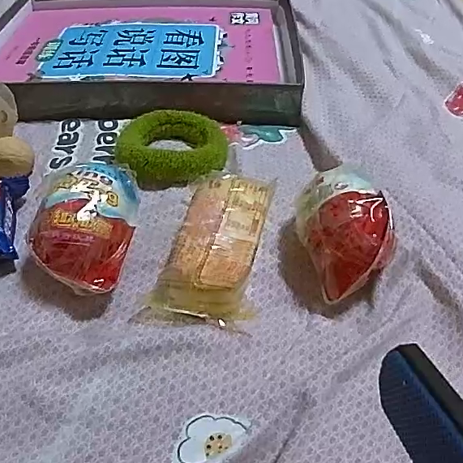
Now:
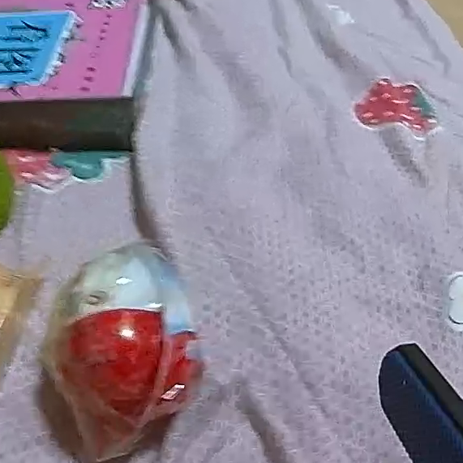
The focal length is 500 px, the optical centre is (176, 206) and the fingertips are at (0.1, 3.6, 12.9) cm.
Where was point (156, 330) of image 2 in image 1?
[382, 204]
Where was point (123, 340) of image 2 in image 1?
[364, 209]
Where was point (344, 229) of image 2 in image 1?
[455, 175]
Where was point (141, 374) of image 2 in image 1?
[377, 231]
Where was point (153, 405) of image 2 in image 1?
[380, 254]
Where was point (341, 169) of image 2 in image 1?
[447, 140]
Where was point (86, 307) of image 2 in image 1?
[334, 191]
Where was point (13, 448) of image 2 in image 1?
[268, 305]
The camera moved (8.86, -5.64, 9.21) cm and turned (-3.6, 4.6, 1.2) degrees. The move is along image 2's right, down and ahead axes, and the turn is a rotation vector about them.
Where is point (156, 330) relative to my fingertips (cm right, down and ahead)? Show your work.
Match in image 1: (382, 204)
Lens distortion: too large to triangulate
Depth ≈ 15.1 cm
Right of the camera = (x − centre x) × depth ÷ focal length = (156 − 176) × 15.1 ÷ 500 = -0.6 cm
Down from the camera = (y − centre y) × depth ÷ focal length = (330 − 206) × 15.1 ÷ 500 = 3.7 cm
From the fingertips = (right, down, depth) − fingertips = (-0.6, 3.7, 15.1) − (0.1, 3.6, 12.9) = (-0.7, 0.1, 2.2) cm
Between the fingers? no
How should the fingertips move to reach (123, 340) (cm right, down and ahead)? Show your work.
Match in image 1: (364, 209)
Lens distortion: too large to triangulate
Depth ≈ 14.8 cm
Right of the camera = (x − centre x) × depth ÷ focal length = (123 − 176) × 14.8 ÷ 500 = -1.6 cm
Down from the camera = (y − centre y) × depth ÷ focal length = (340 − 206) × 14.8 ÷ 500 = 4.0 cm
From the fingertips = (right, down, depth) − fingertips = (-1.6, 4.0, 14.8) − (0.1, 3.6, 12.9) = (-1.7, 0.4, 1.9) cm
Between the fingers? no
